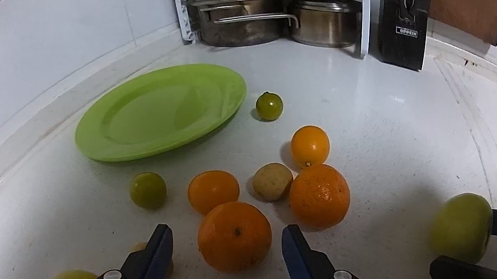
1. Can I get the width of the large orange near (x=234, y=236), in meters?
About 0.041 m, judging by the image.
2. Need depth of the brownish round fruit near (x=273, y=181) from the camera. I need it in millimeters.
I'd estimate 167 mm.
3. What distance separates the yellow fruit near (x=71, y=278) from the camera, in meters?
0.105 m from the camera.
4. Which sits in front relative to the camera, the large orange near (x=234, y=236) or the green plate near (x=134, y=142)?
The large orange is nearer the lens.
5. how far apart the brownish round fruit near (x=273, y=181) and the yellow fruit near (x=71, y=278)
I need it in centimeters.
Roughly 14.2 cm.
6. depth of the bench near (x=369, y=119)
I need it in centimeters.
I'd estimate 23.7 cm.
